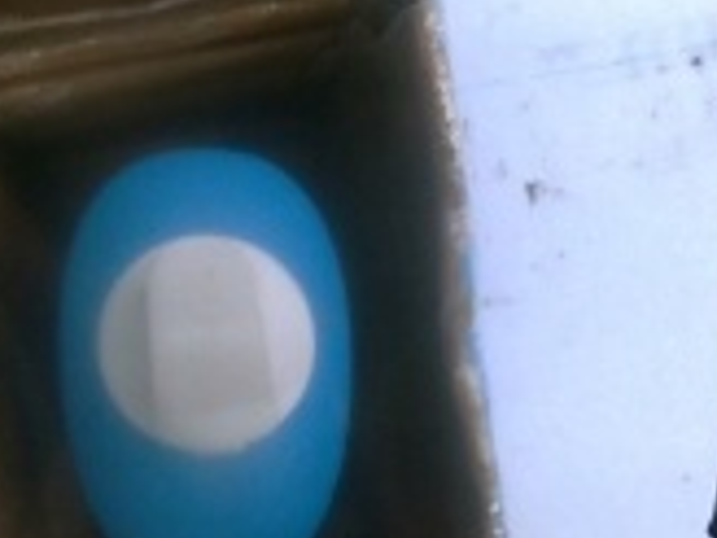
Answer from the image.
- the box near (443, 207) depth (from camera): 173 mm
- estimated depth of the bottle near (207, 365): 148 mm
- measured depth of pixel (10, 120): 236 mm
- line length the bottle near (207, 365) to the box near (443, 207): 53 mm
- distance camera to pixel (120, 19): 176 mm
